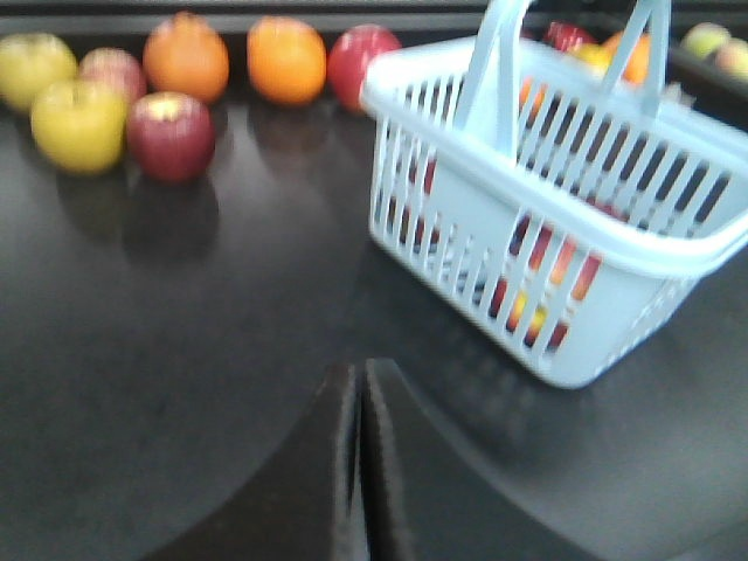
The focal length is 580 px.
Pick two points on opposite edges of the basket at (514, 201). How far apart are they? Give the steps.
Physical size: about 24.3 cm
Edges: (405, 266), (678, 104)
Apparent size = sqrt((678 - 405)^2 + (266 - 104)^2) = 317 px
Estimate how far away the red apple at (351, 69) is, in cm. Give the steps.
Physical size: about 9.4 cm
Edges: (336, 95), (379, 25)
Apparent size = sqrt((379 - 336)^2 + (95 - 25)^2) = 82 px
Distance from the camera = focal length * physical size / apparent size = 580 * 9.4 / 82 = 66.5 cm
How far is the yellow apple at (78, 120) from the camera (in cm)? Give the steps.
Physical size: about 8.4 cm
Edges: (73, 173), (82, 81)
Apparent size = sqrt((82 - 73)^2 + (173 - 81)^2) = 92 px
Distance from the camera = focal length * physical size / apparent size = 580 * 8.4 / 92 = 53.0 cm
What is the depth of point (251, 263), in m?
0.475
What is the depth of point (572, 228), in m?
0.319
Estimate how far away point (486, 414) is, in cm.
38.8
